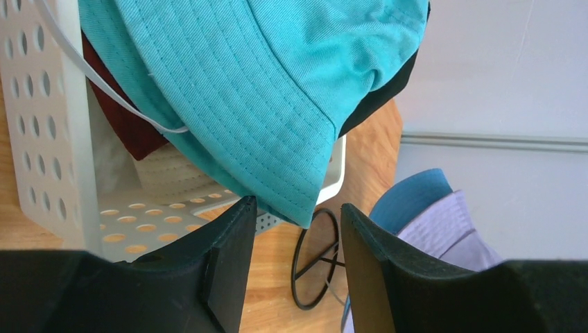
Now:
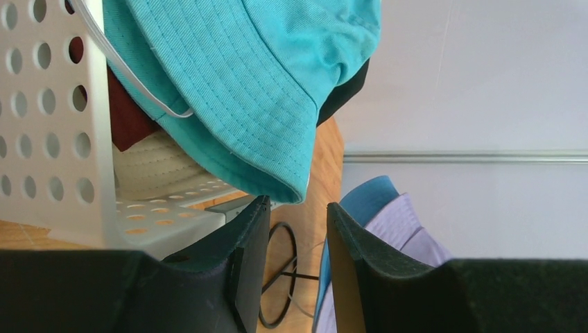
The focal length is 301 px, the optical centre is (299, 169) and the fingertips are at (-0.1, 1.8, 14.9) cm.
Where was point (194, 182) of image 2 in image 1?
[211, 189]
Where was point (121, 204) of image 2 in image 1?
[142, 208]
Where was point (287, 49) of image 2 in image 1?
[304, 63]
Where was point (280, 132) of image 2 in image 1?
[286, 157]
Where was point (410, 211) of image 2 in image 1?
[461, 211]
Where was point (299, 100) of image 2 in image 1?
[313, 121]
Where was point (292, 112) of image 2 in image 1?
[302, 135]
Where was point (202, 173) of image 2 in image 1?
[215, 183]
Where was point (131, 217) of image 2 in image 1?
[145, 222]
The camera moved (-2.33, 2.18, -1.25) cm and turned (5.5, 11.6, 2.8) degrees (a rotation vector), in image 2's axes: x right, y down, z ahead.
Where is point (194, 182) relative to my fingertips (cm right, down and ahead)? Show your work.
Same point in image 1: (211, 189)
Lens distortion: small
Without the rotation = (211, 189) rotated by (-5.5, -11.6, -2.8) degrees = (140, 228)
Shift in x = 140 - 194 = -54 px
Pixels from centre = 140 - 299 = -159 px
Depth = (focal length · move right - pixels from centre · move ahead) / shift = (301 · (-2.33) - (-159) · (-1.25)) / (-54) = (-701.33 - 198.75) / (-54) = -900.08 / (-54) = 16.7 cm
Right of the camera = (x - centre x) · depth / focal length = (194 - 299) · 16.7 / 301 = -5.8 cm
Down from the camera = (y - centre y) · depth / focal length = (182 - 169) · 16.7 / 301 = 0.7 cm
From the fingertips = (right, down, depth) - fingertips = (-5.8, 0.7, 16.7) - (-0.1, 1.8, 14.9) = (-5.7, -1.1, 1.8) cm
Between the fingers? no
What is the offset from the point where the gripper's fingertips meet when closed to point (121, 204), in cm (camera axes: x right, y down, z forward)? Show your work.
Same point in image 1: (142, 208)
Lens distortion: small
Without the rotation = (142, 208) rotated by (-5.5, -11.6, -2.8) degrees = (53, 256)
Shift in x = 53 - 121 = -68 px
Pixels from centre = 53 - 299 = -246 px
Depth = (focal length · move right - pixels from centre · move ahead) / shift = (301 · (-2.33) - (-246) · (-1.25)) / (-68) = (-701.33 - 307.5) / (-68) = -1008.83 / (-68) = 14.8 cm
Right of the camera = (x - centre x) · depth / focal length = (121 - 299) · 14.8 / 301 = -8.8 cm
Down from the camera = (y - centre y) · depth / focal length = (204 - 169) · 14.8 / 301 = 1.7 cm
From the fingertips = (right, down, depth) - fingertips = (-8.8, 1.7, 14.8) - (-0.1, 1.8, 14.9) = (-8.7, -0.1, -0.1) cm
Between the fingers? no
